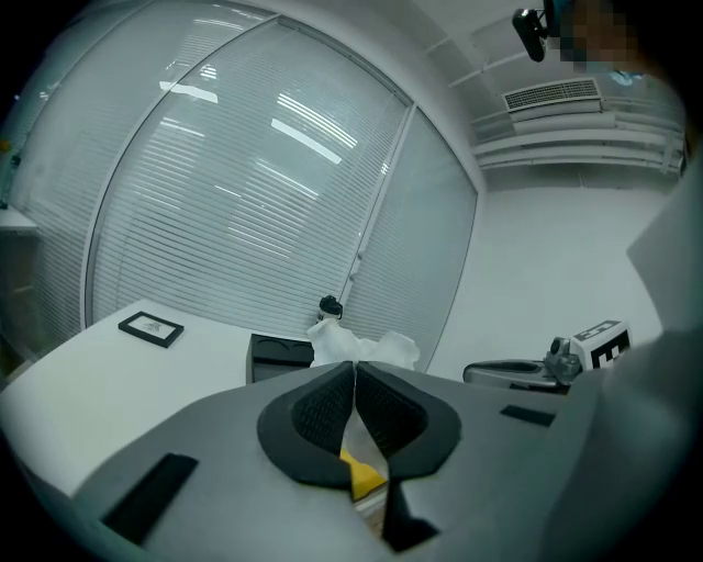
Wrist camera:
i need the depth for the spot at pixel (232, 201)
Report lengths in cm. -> Around 45.0 cm
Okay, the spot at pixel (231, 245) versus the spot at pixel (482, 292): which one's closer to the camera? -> The spot at pixel (231, 245)
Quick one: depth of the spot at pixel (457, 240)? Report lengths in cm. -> Around 118.5 cm
